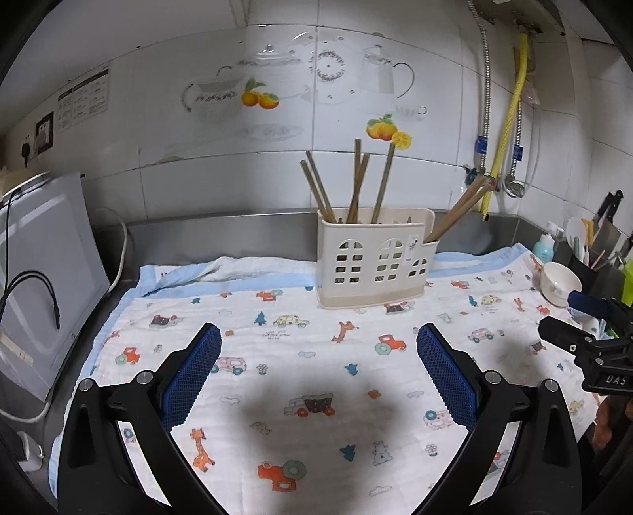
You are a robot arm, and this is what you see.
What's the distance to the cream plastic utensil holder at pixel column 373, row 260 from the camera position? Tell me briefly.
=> I'd estimate 0.341 metres.
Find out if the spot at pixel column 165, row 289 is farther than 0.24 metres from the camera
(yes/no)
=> yes
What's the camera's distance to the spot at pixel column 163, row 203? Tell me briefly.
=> The camera is 0.386 metres from the spot at pixel column 163, row 203.
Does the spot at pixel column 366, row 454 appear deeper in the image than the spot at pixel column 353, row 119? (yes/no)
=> no
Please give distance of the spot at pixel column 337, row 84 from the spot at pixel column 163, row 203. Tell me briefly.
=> About 0.384 metres, straight-line.
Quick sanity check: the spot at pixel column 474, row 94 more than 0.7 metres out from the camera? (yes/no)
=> no
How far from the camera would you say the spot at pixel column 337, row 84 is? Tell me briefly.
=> About 0.350 metres.
